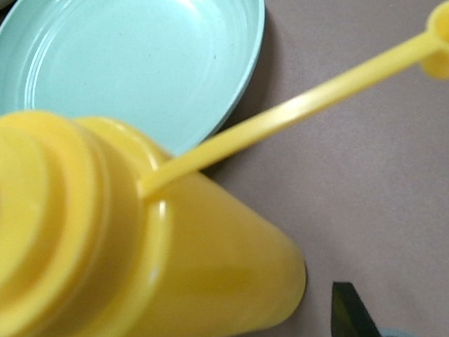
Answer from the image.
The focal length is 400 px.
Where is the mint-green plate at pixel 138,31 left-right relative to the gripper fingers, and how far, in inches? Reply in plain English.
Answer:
I'd say 2.4 inches to the left.
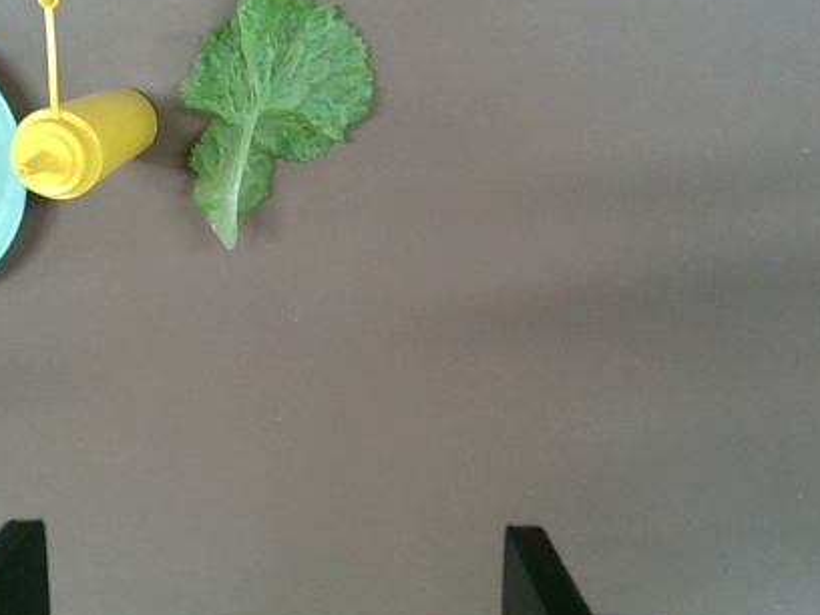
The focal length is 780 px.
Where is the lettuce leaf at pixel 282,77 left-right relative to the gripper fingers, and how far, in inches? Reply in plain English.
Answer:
I'd say 0.8 inches to the left.
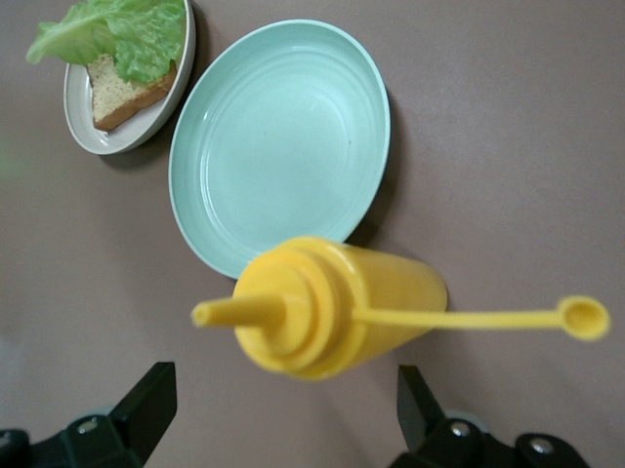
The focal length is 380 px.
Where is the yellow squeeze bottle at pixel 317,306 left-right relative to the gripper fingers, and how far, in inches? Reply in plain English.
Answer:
I'd say 0.4 inches to the right.
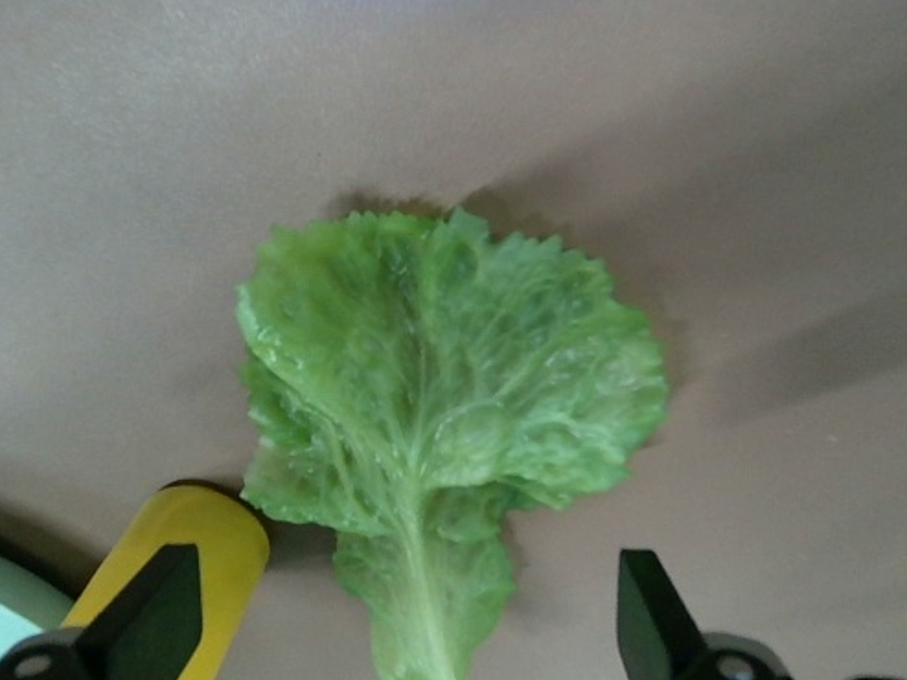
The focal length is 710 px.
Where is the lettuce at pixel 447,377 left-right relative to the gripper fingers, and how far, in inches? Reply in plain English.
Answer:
I'd say 0.3 inches to the right.
